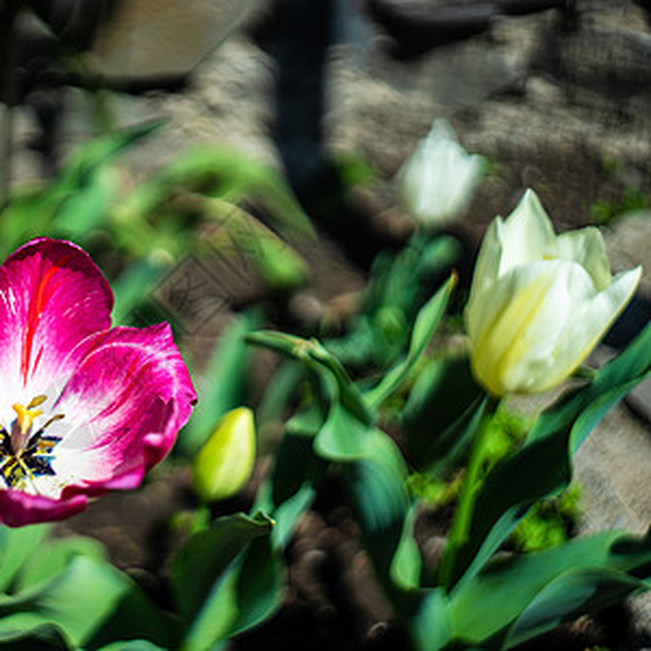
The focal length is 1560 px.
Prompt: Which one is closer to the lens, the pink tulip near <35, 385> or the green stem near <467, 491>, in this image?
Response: the pink tulip

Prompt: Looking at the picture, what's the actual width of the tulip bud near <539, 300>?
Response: 4.5 cm

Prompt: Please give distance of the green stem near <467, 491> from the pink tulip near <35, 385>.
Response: 16.9 cm

